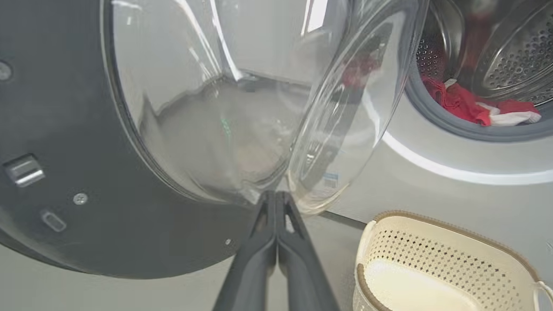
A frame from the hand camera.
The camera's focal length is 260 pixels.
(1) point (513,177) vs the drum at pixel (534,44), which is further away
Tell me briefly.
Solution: The drum at pixel (534,44), I'd say.
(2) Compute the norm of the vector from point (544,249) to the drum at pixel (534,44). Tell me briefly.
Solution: Somewhere around 42.7 cm.
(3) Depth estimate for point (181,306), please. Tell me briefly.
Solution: Depth: 47.9 cm.
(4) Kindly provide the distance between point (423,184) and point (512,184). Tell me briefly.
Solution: Estimated: 13.3 cm.
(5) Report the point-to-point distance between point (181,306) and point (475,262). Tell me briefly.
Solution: I'd say 55.9 cm.
